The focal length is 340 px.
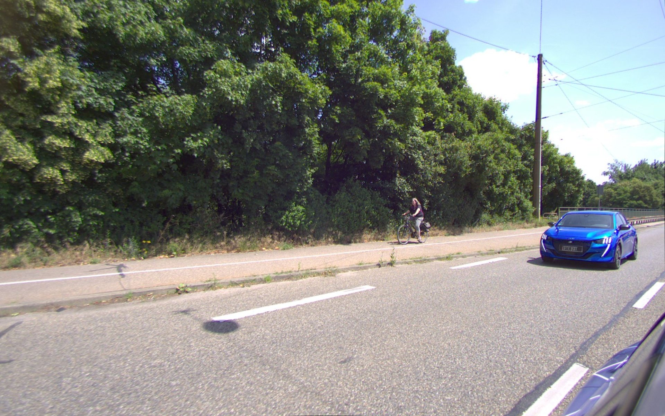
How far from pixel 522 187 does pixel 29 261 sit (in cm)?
2919

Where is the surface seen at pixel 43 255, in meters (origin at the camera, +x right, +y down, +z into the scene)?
(-6.48, 1.13, 7.83)

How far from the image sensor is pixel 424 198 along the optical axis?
52.9 ft

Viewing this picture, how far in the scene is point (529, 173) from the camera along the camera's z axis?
25503 millimetres

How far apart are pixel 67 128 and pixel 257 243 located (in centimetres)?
552

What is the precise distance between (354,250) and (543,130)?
2590 centimetres

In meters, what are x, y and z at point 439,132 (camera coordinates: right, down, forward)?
(5.66, -3.49, 17.52)

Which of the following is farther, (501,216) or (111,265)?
(501,216)

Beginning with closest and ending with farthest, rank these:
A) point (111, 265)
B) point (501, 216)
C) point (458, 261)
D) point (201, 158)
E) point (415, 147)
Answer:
point (111, 265) → point (458, 261) → point (201, 158) → point (415, 147) → point (501, 216)

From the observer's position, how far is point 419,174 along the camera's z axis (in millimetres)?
14838

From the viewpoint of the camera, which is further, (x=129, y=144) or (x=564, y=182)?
(x=564, y=182)

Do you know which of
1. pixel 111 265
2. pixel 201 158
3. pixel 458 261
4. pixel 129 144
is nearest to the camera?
pixel 111 265

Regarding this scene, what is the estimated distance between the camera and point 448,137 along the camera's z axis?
1718 cm

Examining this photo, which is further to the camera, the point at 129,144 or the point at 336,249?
the point at 336,249

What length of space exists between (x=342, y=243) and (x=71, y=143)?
27.4ft

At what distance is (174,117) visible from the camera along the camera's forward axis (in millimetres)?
8726

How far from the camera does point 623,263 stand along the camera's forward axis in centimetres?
909

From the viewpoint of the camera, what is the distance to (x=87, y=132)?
8306 mm

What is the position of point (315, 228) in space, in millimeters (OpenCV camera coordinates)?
(-440, 840, 12048)

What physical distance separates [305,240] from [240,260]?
134 inches

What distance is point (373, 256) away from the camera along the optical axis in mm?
9648

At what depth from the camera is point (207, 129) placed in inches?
360

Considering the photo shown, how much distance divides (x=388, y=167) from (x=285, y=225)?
6.31 m
